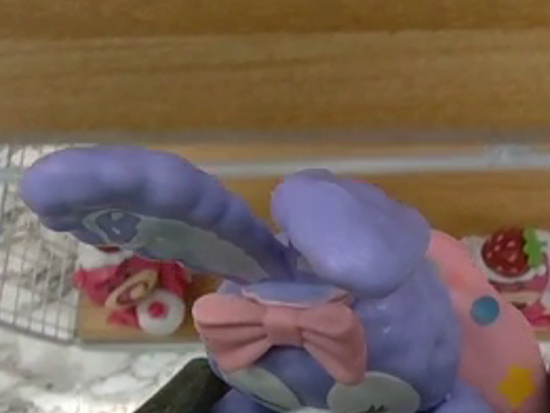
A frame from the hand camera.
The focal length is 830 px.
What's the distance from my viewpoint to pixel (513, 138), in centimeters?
I'd estimate 16.5cm.
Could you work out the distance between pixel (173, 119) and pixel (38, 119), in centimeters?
About 3.1cm apart.
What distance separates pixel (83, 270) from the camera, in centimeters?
Pixel (83, 270) sits about 38.7cm away.
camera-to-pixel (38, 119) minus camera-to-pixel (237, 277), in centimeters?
Pixel (38, 119) is farther by 7.9cm.
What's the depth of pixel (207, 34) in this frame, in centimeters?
That's 18.8cm.
